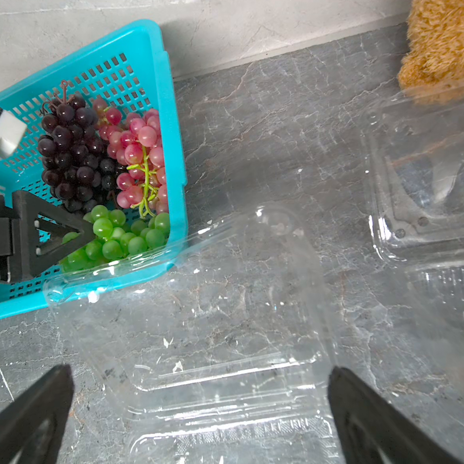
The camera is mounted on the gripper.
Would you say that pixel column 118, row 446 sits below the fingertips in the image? Yes
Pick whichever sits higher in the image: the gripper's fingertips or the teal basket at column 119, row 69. The teal basket at column 119, row 69
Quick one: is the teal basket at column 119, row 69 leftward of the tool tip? Yes
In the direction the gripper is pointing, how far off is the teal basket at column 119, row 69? 292 millimetres
